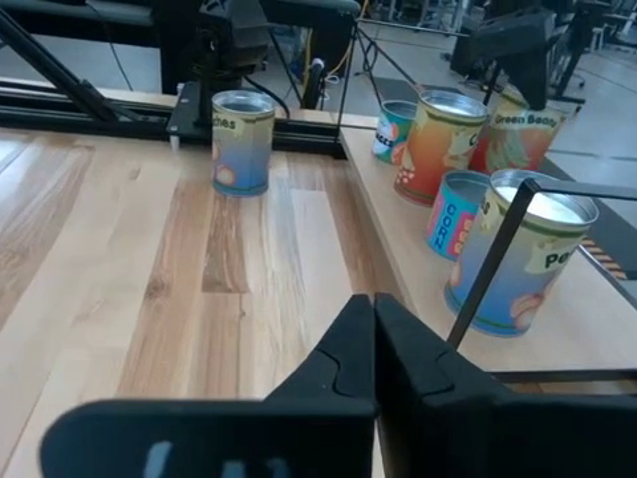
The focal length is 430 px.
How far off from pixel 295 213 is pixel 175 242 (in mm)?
136

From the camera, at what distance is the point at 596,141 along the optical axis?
327.0cm

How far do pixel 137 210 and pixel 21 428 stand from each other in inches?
9.48

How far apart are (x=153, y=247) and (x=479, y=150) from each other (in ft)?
1.09

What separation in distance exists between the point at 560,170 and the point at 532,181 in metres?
2.94

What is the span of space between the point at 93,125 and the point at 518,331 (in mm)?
546

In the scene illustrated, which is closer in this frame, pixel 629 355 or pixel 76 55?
pixel 629 355

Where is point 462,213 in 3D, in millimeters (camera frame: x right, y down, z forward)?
(118, -21, 351)

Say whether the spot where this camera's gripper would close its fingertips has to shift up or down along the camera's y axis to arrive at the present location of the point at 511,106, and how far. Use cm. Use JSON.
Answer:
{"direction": "up", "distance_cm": 14.6}

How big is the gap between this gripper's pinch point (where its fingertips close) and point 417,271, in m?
0.26

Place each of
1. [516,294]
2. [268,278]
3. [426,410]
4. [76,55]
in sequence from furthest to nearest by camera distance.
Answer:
[76,55] → [268,278] → [516,294] → [426,410]

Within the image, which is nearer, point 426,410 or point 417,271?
point 426,410

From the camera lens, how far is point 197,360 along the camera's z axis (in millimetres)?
305

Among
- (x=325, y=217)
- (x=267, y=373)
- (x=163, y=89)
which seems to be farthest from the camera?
(x=163, y=89)

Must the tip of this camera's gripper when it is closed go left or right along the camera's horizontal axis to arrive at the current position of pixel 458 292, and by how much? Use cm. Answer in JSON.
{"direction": "right", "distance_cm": 9.1}

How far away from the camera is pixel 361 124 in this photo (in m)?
0.64

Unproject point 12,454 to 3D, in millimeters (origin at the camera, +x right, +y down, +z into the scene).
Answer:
(-169, 119, 236)

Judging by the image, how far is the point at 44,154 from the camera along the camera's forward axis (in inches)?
20.05

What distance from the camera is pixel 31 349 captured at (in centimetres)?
29.2

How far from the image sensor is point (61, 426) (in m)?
0.04

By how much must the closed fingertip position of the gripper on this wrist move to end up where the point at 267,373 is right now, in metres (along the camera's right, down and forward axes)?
(-0.048, 0.076, 0.196)

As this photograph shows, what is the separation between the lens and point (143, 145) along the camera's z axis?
0.56 metres

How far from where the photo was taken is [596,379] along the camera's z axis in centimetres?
29.9

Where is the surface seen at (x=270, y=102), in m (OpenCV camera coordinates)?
(-0.053, -0.150, 0.476)

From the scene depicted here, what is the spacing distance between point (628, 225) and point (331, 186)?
254.4 cm

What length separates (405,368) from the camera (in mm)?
69

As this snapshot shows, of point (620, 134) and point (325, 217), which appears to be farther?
point (620, 134)
